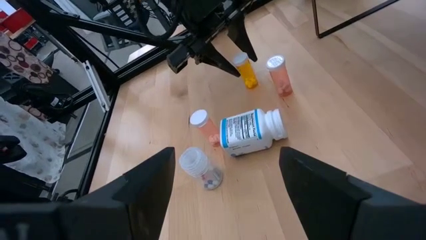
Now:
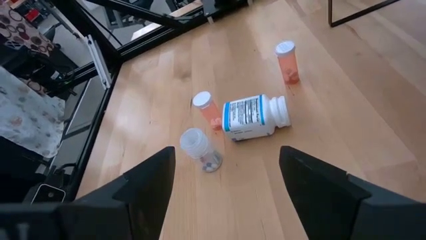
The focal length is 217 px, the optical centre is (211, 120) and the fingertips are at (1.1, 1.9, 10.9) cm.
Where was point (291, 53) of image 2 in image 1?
[282, 66]
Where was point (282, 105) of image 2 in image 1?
[277, 118]
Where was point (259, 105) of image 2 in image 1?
[255, 119]
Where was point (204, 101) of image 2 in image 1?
[200, 119]
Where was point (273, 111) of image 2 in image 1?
[269, 125]
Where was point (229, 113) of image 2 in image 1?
[227, 129]
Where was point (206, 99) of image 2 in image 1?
[203, 117]
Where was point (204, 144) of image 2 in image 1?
[203, 162]
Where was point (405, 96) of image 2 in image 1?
[396, 101]
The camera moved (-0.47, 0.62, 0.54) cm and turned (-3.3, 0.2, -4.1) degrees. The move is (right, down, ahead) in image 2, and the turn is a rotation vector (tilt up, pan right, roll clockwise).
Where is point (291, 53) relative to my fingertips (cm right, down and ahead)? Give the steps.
In image 1: (282, 66)
Lens distortion: small
With the camera's turn undone = (282, 66) rotated by (3.3, -0.2, 4.1) degrees = (286, 58)
Parallax in x = 286 - 291 = -5 px, too small to triangulate
Depth: about 28.2 cm
Right of the camera = (x - centre x) * depth / focal length = (291 - 211) * 28.2 / 217 = 10.4 cm
Down from the camera = (y - centre y) * depth / focal length = (53 - 120) * 28.2 / 217 = -8.7 cm
From the fingertips = (right, down, depth) - fingertips = (10.4, -8.7, 28.2) - (1.1, 1.9, 10.9) = (9.3, -10.6, 17.3) cm
Between the fingers? no
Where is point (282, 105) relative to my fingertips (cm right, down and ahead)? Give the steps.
In image 1: (277, 118)
Lens distortion: small
With the camera's turn undone = (277, 118) rotated by (3.3, -0.2, 4.1) degrees = (277, 110)
Parallax in x = 277 - 282 = -5 px, too small to triangulate
Depth: about 26.1 cm
Right of the camera = (x - centre x) * depth / focal length = (282 - 211) * 26.1 / 217 = 8.5 cm
Down from the camera = (y - centre y) * depth / focal length = (105 - 120) * 26.1 / 217 = -1.8 cm
From the fingertips = (right, down, depth) - fingertips = (8.5, -1.8, 26.1) - (1.1, 1.9, 10.9) = (7.4, -3.7, 15.2) cm
Between the fingers? no
